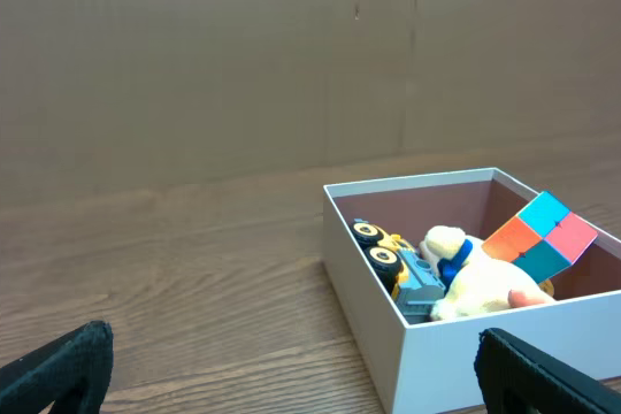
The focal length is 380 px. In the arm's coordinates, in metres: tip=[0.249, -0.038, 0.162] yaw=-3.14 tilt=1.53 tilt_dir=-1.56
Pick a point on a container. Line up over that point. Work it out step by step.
Container: at (569, 342)
Spot straight below the gripper: below the picture
Error right in the picture: about 0.173 m
Error up in the picture: about 0.101 m
Picture right, in the arm's axes = (cos(yaw), sin(yaw)) = (cos(-3.14), sin(-3.14)) = (-1.000, -0.002)
Picture up, in the arm's axes = (-sin(yaw), cos(yaw)) = (0.002, -1.000)
Move = error right * picture right + error up * picture up = 0.173 * (-1.000, -0.002) + 0.101 * (0.002, -1.000) = (-0.173, -0.101) m
New position = tip + move = (0.249, -0.038) + (-0.173, -0.101) = (0.076, -0.139) m
Length of the move = sqrt((-0.173)^2 + (-0.101)^2) = 0.200 m
Lined up to begin with (within 0.02 m)? 0.200 >= 0.02, so no
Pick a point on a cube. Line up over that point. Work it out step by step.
Cube: at (543, 230)
Spot straight below the gripper: below the picture
Error right in the picture: about 0.180 m
Error up in the picture: about 0.166 m
Picture right, in the arm's axes = (cos(yaw), sin(yaw)) = (cos(-3.14), sin(-3.14)) = (-1.000, -0.002)
Picture up, in the arm's axes = (-sin(yaw), cos(yaw)) = (0.002, -1.000)
Move = error right * picture right + error up * picture up = 0.180 * (-1.000, -0.002) + 0.166 * (0.002, -1.000) = (-0.180, -0.166) m
New position = tip + move = (0.249, -0.038) + (-0.180, -0.166) = (0.069, -0.204) m
Length of the move = sqrt((-0.180)^2 + (-0.166)^2) = 0.245 m
Lined up to begin with (within 0.02 m)? 0.245 >= 0.02, so no
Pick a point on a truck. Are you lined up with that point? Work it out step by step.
Truck: at (388, 253)
Spot straight below the gripper: below the picture
Error right in the picture: about 0.073 m
Error up in the picture: about 0.187 m
Picture right, in the arm's axes = (cos(yaw), sin(yaw)) = (cos(-3.14), sin(-3.14)) = (-1.000, -0.002)
Picture up, in the arm's axes = (-sin(yaw), cos(yaw)) = (0.002, -1.000)
Move = error right * picture right + error up * picture up = 0.073 * (-1.000, -0.002) + 0.187 * (0.002, -1.000) = (-0.073, -0.187) m
New position = tip + move = (0.249, -0.038) + (-0.073, -0.187) = (0.176, -0.225) m
Length of the move = sqrt((-0.073)^2 + (-0.187)^2) = 0.201 m
Lined up (within 0.02 m)? 0.201 >= 0.02, so no
